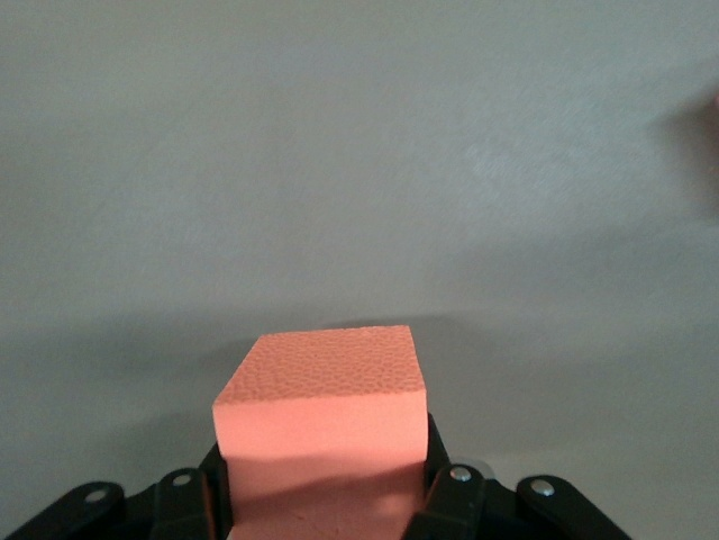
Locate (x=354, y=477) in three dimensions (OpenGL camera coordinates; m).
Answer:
(-0.002, -0.058, -0.122)

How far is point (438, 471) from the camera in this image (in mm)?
114

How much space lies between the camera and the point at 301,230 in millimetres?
216

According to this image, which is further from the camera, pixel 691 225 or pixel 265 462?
pixel 691 225

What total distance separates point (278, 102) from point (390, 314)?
0.118 m

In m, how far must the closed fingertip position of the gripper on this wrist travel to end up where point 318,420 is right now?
0.048

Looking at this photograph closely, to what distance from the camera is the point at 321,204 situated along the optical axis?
21.5cm

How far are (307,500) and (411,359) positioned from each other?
0.170 feet

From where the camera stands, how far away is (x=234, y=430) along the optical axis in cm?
12.1

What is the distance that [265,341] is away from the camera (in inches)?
6.83

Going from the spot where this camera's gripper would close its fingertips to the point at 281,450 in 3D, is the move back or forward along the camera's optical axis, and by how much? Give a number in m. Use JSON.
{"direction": "back", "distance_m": 0.043}

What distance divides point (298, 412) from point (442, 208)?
13.1 cm

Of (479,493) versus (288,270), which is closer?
(479,493)

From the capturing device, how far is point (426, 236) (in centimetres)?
21.5

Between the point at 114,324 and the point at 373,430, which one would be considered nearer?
the point at 373,430

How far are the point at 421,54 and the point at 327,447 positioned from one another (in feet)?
0.600

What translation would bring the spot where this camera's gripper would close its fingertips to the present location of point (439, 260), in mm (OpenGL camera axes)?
(49, 65, -52)

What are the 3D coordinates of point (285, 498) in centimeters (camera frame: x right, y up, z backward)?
(-2.2, -6.5, -12.3)

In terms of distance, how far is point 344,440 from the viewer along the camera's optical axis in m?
0.120

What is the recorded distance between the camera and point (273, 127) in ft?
0.702

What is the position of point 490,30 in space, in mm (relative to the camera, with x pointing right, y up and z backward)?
(62, 117, -210)

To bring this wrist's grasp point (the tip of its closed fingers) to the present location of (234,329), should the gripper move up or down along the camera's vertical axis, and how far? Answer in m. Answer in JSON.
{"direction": "up", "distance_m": 0.031}

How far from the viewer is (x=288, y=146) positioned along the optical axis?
0.703 ft

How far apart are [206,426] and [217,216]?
108 mm

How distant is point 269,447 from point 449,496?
51mm
